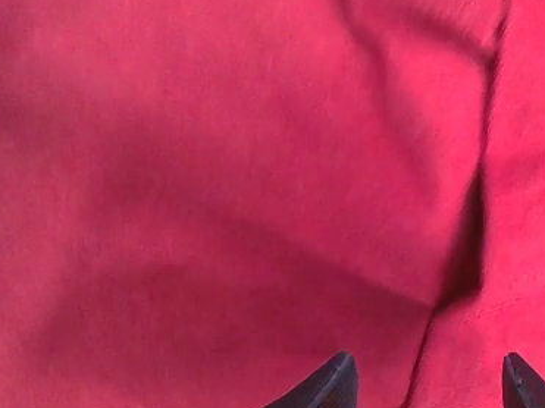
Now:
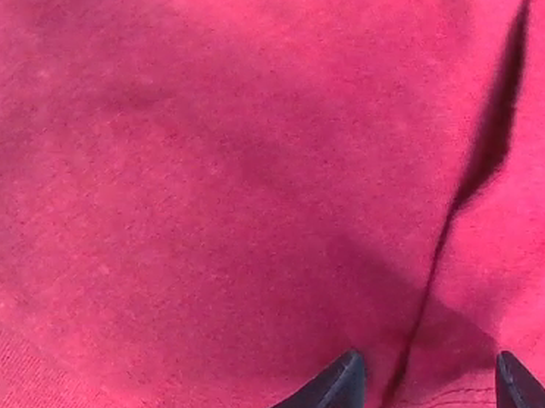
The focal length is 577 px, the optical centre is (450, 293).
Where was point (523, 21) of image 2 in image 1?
[480, 179]
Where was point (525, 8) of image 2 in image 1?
[481, 170]
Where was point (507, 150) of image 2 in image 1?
[475, 274]
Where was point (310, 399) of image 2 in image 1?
on the gripper
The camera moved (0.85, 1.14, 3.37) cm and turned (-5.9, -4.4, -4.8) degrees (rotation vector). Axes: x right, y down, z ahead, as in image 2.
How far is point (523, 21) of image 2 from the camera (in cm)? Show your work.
Match in image 1: (480, 179)
Lens distortion: small
With the camera's turn undone = (480, 179) rotated by (5.9, 4.4, 4.8) degrees = (538, 120)
Shift in y = 120 - 21 = 99 px
Pixels from centre = 120 - 293 = -173 px
Depth = (focal length · move down - pixels from centre · move ahead) / shift = (577 · 1.14 - (-173) · 3.37) / 99 = (657.78 - (-583.01)) / 99 = 1240.79 / 99 = 12.5 cm
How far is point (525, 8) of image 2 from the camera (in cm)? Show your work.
Match in image 1: (481, 170)
Lens distortion: small
With the camera's turn undone = (481, 170) rotated by (5.9, 4.4, 4.8) degrees = (540, 110)
Shift in y = 110 - 8 = 102 px
Pixels from centre = 110 - 293 = -183 px
Depth = (focal length · move down - pixels from centre · move ahead) / shift = (577 · 1.14 - (-183) · 3.37) / 102 = (657.78 - (-616.71)) / 102 = 1274.49 / 102 = 12.5 cm
